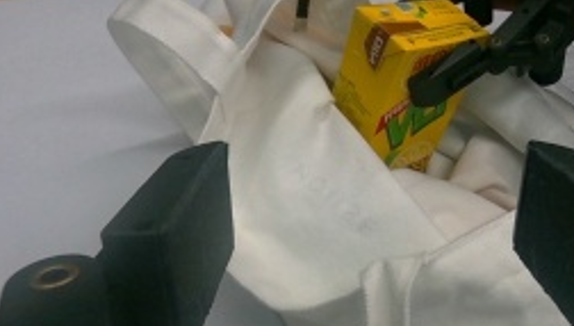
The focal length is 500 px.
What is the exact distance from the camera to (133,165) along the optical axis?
29.9cm

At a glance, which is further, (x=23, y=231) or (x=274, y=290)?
(x=23, y=231)

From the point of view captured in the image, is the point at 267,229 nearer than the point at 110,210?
Yes

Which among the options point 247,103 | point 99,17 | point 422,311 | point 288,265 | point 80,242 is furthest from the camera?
point 99,17

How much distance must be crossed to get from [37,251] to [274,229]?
0.114 meters

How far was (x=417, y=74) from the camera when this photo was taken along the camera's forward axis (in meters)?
0.246

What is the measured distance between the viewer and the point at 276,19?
12.37 inches

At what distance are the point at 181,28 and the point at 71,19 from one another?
0.207m

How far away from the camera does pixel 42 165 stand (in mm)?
290

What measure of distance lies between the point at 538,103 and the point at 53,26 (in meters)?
0.343

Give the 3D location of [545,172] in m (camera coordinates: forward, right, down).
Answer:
(0.092, 0.051, 0.002)

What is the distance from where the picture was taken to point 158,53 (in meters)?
0.283

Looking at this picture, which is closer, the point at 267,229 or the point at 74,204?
the point at 267,229

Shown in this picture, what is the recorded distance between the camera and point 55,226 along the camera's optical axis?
0.858 ft

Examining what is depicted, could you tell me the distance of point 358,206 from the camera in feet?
0.778

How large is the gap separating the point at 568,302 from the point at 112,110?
30.0cm

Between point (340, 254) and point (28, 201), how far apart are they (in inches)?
6.49

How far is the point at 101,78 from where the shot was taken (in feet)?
1.152

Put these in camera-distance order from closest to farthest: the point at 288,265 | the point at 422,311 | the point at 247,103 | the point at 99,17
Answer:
1. the point at 422,311
2. the point at 288,265
3. the point at 247,103
4. the point at 99,17

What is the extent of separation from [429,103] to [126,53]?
0.531 ft

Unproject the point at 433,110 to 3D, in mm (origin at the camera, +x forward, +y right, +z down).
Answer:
(274, 83, -30)

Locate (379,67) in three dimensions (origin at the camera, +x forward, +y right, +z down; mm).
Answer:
(245, 46, -47)

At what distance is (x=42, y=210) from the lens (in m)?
0.268
